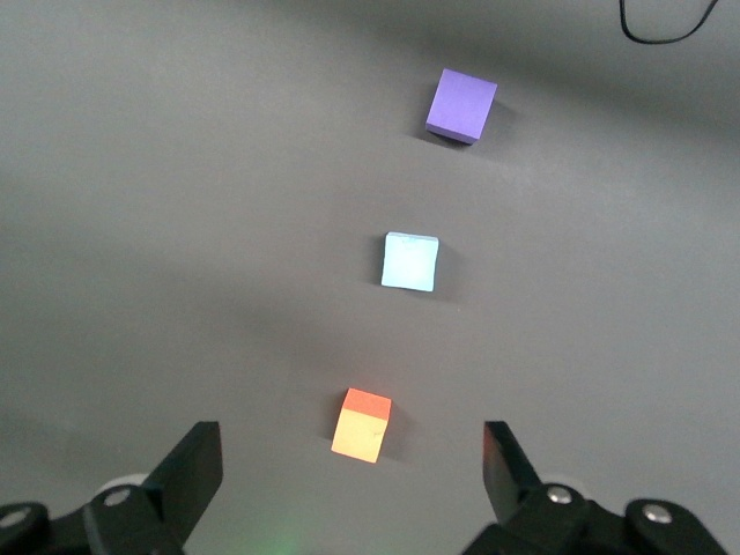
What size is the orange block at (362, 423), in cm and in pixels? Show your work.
True span ≈ 8.4 cm
Edges: (352, 457), (371, 394)
Span in pixels = √((371 − 352)² + (457 − 394)²) = 66 px
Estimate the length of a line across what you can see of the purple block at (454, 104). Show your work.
True span ≈ 6.2 cm
Edges: (433, 98), (487, 115)
Span in pixels = √((487 − 433)² + (115 − 98)²) = 57 px
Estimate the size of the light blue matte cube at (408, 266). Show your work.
True span ≈ 6.5 cm
Edges: (406, 288), (413, 234)
Span in pixels = √((413 − 406)² + (288 − 234)²) = 54 px
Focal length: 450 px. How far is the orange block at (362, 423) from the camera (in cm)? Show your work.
Depth = focal length × true span ÷ span in pixels = 450 × 8.4 ÷ 66 = 57.3 cm
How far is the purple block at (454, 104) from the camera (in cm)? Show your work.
Depth = focal length × true span ÷ span in pixels = 450 × 6.2 ÷ 57 = 48.9 cm
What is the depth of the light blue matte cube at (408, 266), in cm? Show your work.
Depth = focal length × true span ÷ span in pixels = 450 × 6.5 ÷ 54 = 54.2 cm
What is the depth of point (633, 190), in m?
0.54
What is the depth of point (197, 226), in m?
0.60
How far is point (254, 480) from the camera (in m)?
0.66
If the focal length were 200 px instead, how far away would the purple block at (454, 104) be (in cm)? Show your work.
Depth = focal length × true span ÷ span in pixels = 200 × 6.2 ÷ 57 = 21.8 cm
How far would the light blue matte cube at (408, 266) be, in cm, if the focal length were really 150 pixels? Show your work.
Depth = focal length × true span ÷ span in pixels = 150 × 6.5 ÷ 54 = 18.1 cm
